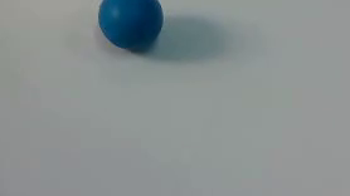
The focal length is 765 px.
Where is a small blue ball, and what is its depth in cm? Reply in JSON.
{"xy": [129, 15], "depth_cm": 49.6}
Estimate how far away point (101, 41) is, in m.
0.532
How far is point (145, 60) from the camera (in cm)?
51.9
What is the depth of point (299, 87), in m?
0.500
